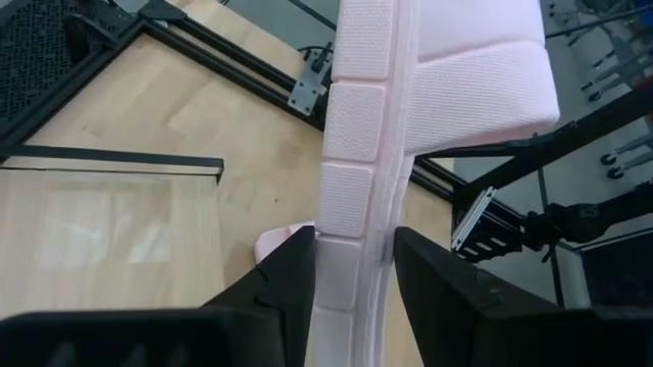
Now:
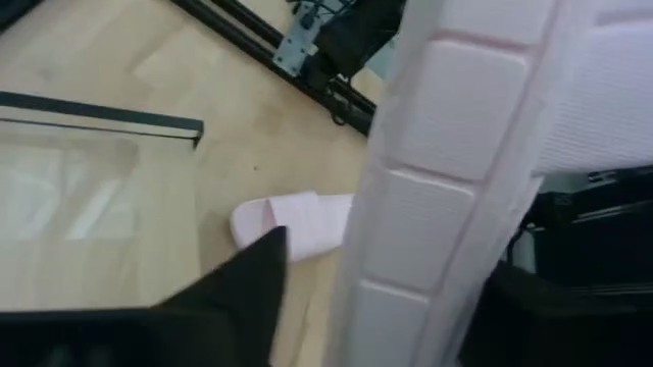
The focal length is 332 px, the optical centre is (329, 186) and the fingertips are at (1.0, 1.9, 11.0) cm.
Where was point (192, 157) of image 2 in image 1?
[216, 191]
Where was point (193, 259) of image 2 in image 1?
[218, 279]
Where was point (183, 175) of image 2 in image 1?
[208, 208]
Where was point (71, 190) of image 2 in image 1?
[118, 225]
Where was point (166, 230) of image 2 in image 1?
[195, 255]
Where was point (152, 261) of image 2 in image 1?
[184, 281]
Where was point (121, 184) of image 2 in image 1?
[157, 217]
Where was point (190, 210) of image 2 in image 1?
[215, 238]
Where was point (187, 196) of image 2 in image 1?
[212, 224]
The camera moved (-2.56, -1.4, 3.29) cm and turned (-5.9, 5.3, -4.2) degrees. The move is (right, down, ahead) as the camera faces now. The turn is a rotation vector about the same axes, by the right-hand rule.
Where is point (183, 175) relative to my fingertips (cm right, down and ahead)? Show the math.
Match in image 1: (208, 208)
Lens distortion: small
Without the rotation = (208, 208) rotated by (5.9, -5.3, 4.2) degrees = (172, 164)
Parallax in x = 172 - 183 = -11 px
Pixels from centre = 172 - 329 = -157 px
Depth = (focal length * move right - pixels from centre * move ahead) / parallax = (332 * (-2.56) - (-157) * 3.29) / (-11) = (-849.92 - (-516.53)) / (-11) = -333.39 / (-11) = 30.3 cm
Right of the camera = (x - centre x) * depth / focal length = (183 - 329) * 30.3 / 332 = -13.3 cm
Down from the camera = (y - centre y) * depth / focal length = (175 - 186) * 30.3 / 332 = -1.0 cm
Offset = (right, down, depth) - fingertips = (-13.3, -1.0, 30.3) - (1.0, 1.9, 11.0) = (-14.3, -2.9, 19.3) cm
Between the fingers? no
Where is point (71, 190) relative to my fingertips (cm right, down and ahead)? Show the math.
Match in image 1: (118, 225)
Lens distortion: small
Without the rotation = (118, 225) rotated by (5.9, -5.3, 4.2) degrees = (72, 174)
Parallax in y = 174 - 190 = -16 px
Pixels from centre = 174 - 186 = -12 px
Depth = (focal length * move down - pixels from centre * move ahead) / parallax = (332 * (-1.4) - (-12) * 3.29) / (-16) = (-464.8 - (-39.48)) / (-16) = -425.32 / (-16) = 26.6 cm
Right of the camera: about -20.9 cm
Down from the camera: about 0.3 cm
Offset = (right, down, depth) - fingertips = (-20.9, 0.3, 26.6) - (1.0, 1.9, 11.0) = (-21.9, -1.6, 15.6) cm
Between the fingers? no
